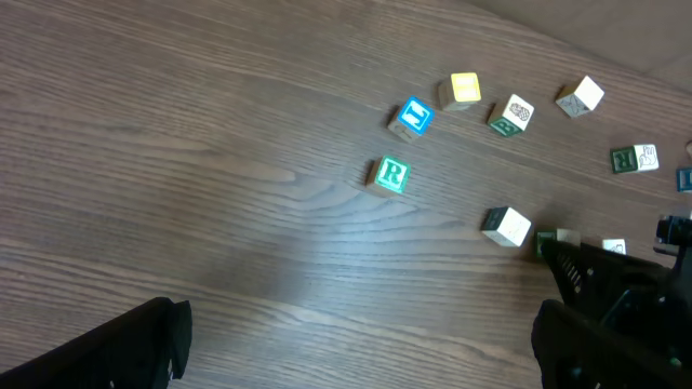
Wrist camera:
<question>What is the true 3D distance from point (106, 137) to the blue picture cube at (413, 117), in centimetres? Reply in plain English.</question>
<answer>It's about 28.5cm.</answer>
<question>What is the depth value of the blue picture cube at (413, 117), in centimetres? Reply in plain English.</question>
<answer>34.5cm or so.</answer>
<question>What distance is point (263, 169) from the camera at, in centimetres? Reply in plain English.</question>
<answer>Point (263, 169) sits about 34.0cm away.</answer>
<question>Check whether the distance from the camera to point (568, 338) is below 10cm. Answer yes or no.</question>
<answer>yes</answer>
<question>i need the depth for point (217, 278)
Answer in centimetres. Reply in plain English.</question>
<answer>Its depth is about 31.9cm.</answer>
<question>Say the depth of point (106, 137). Answer in centimetres. Reply in plain English.</question>
<answer>31.3cm from the camera.</answer>
